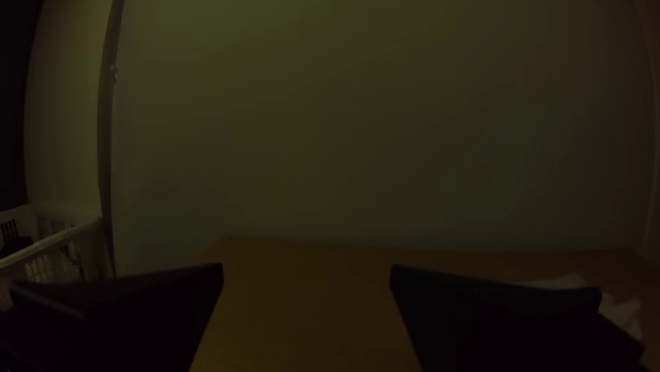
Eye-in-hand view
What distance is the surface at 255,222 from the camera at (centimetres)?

59.1 cm

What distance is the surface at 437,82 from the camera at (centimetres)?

52.6 cm

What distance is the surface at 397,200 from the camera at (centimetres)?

57.6 cm

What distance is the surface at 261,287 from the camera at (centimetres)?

35.6 cm

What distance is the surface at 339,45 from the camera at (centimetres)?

51.4 cm

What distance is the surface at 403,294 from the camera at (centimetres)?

9.4 cm

